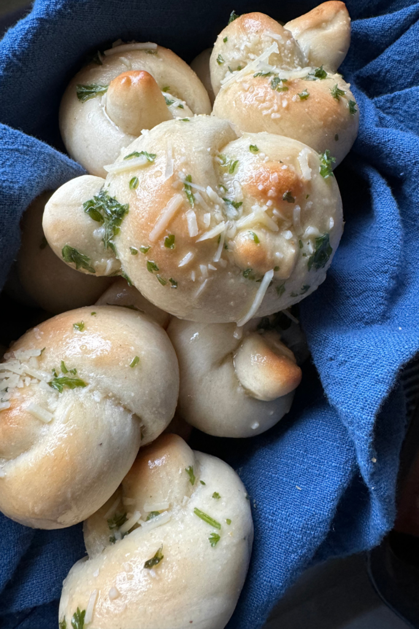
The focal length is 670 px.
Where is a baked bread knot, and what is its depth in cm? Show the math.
Location: (207, 219)
Endpoints: (46, 217), (340, 225)
Size in pixels = √((340 - 46)² + (225 - 217)²) = 294 px
Actual size ≈ 9.0 cm
Distance from the camera = focal length × actual size / size in pixels = 670 × 9.0 / 294 = 20.5 cm
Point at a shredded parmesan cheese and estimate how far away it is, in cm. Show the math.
Location: (257, 298)
Endpoints: (239, 327), (272, 268)
Size in pixels = √((272 - 239)² + (327 - 268)²) = 68 px
Actual size ≈ 2.1 cm
Distance from the camera = focal length × actual size / size in pixels = 670 × 2.1 / 68 = 20.7 cm
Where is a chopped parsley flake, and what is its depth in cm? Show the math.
Location: (107, 215)
Endpoints: (100, 190), (115, 253)
Size in pixels = √((115 - 100)² + (253 - 190)²) = 65 px
Actual size ≈ 2.1 cm
Distance from the camera = focal length × actual size / size in pixels = 670 × 2.1 / 65 = 21.6 cm
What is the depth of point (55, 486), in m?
0.207
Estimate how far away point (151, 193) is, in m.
0.200
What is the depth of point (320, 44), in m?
0.250
